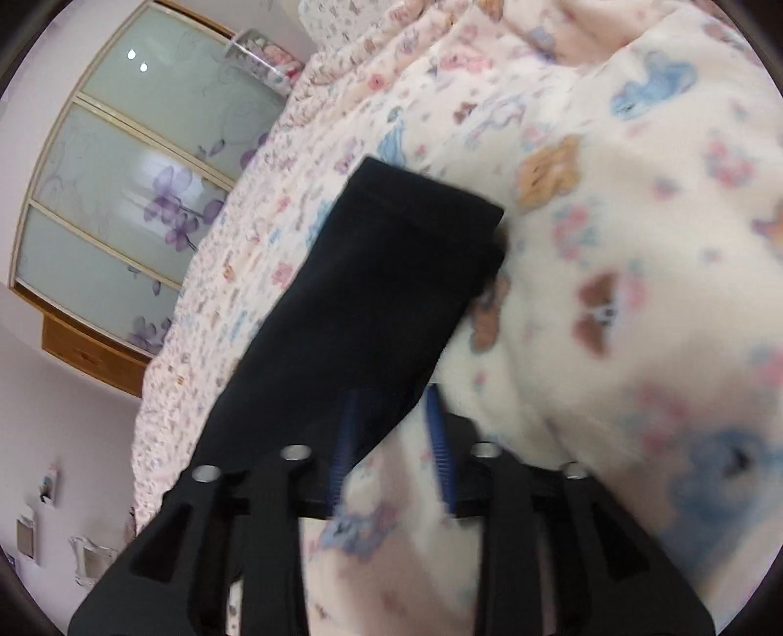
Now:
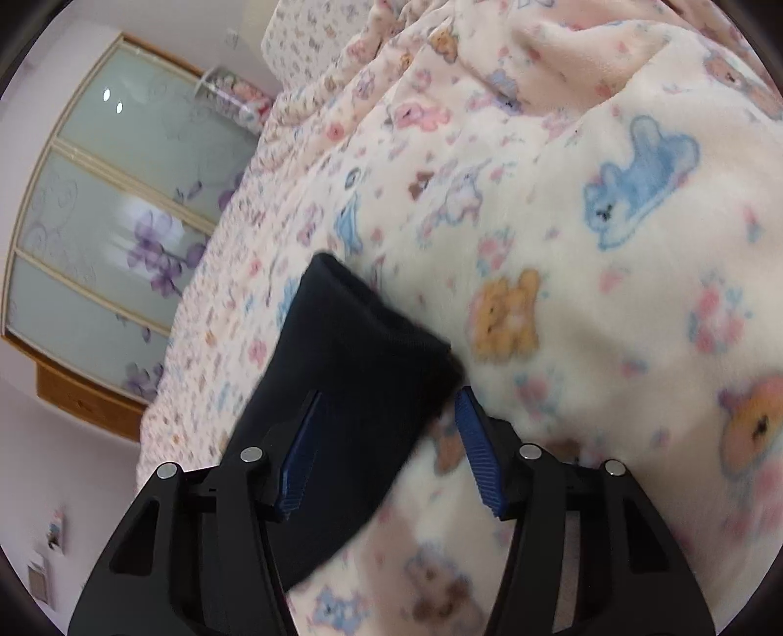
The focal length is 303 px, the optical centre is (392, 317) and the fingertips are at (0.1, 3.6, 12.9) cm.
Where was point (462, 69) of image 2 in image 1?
[506, 27]
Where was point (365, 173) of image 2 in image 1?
[411, 105]
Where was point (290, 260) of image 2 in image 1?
[325, 186]
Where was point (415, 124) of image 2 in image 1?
[461, 67]
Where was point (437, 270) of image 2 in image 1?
[484, 163]
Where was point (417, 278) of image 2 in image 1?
[465, 173]
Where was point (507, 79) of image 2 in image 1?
[546, 34]
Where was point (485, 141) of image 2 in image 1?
[526, 78]
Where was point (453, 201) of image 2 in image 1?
[499, 113]
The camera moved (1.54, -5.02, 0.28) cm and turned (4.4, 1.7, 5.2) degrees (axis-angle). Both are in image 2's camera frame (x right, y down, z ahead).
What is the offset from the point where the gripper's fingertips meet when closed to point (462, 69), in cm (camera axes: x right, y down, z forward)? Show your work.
Match in image 1: (506, 27)
Lens distortion: too large to triangulate
Estimated depth ≈ 16.8 cm
Right of the camera ≈ 5.4 cm
Down from the camera ≈ -19.0 cm
Offset = (right, down, depth) − fingertips = (5.4, -19.0, 16.8) − (0.1, 3.6, 12.9) = (5.3, -22.6, 3.9) cm
Would closing now pinch that exact spot? no
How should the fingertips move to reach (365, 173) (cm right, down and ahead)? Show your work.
Match in image 1: (411, 105)
Lens distortion: too large to triangulate
Estimated depth ≈ 22.8 cm
Right of the camera ≈ -2.2 cm
Down from the camera ≈ -11.9 cm
Offset = (right, down, depth) − fingertips = (-2.2, -11.9, 22.8) − (0.1, 3.6, 12.9) = (-2.3, -15.5, 9.9) cm
Would closing now pinch that exact spot? no
